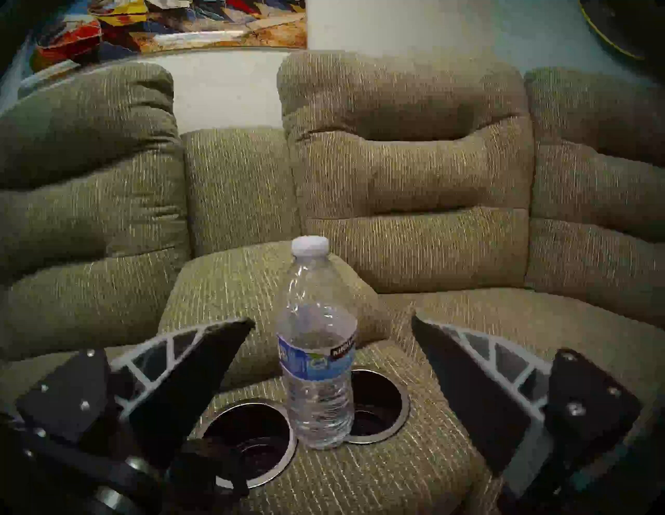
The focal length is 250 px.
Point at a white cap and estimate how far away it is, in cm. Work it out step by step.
Position in the image: (305, 245)
Edge pixels: (291, 246), (328, 246)
Apparent span = 328 - 291 = 37 px
Real span ≈ 2.7 cm
Distance from the camera = focal length · real span / apparent span = 250 · 2.7 / 37 = 18.2 cm
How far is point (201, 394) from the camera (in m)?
0.074
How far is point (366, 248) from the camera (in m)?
0.637
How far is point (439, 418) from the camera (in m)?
0.242
